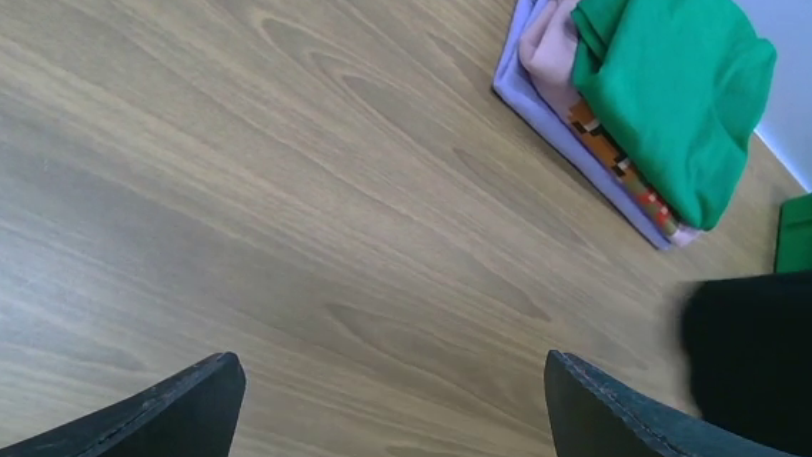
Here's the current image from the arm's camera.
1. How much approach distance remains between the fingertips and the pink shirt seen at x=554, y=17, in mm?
347 mm
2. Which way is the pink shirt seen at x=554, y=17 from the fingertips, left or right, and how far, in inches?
right: 4.4 in
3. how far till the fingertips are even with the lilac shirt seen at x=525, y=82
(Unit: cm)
32.4 cm
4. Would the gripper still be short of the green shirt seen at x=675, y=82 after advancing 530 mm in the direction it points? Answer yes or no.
no
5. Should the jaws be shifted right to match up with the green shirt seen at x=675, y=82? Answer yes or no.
yes
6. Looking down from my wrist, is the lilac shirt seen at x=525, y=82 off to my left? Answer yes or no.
no
